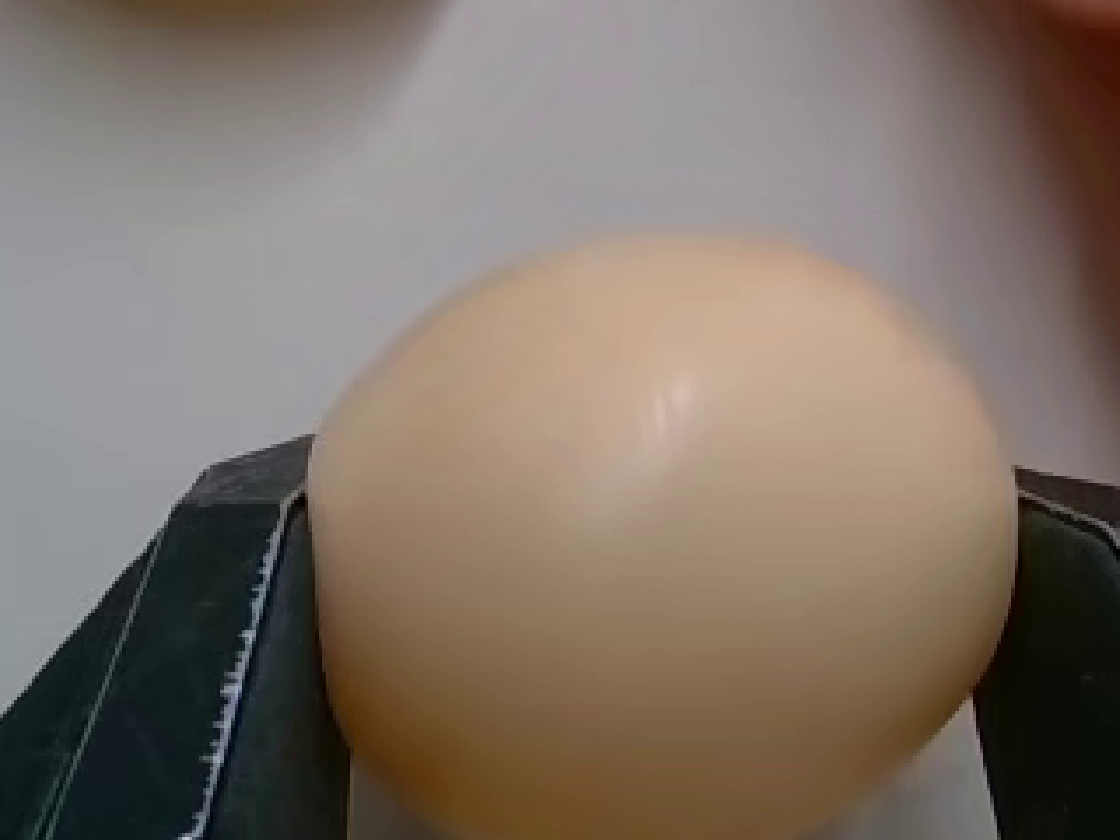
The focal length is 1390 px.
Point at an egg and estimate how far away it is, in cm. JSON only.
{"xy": [666, 505], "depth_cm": 7.4}
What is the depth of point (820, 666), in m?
0.07
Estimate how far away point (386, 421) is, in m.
0.08
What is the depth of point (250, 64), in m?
0.12
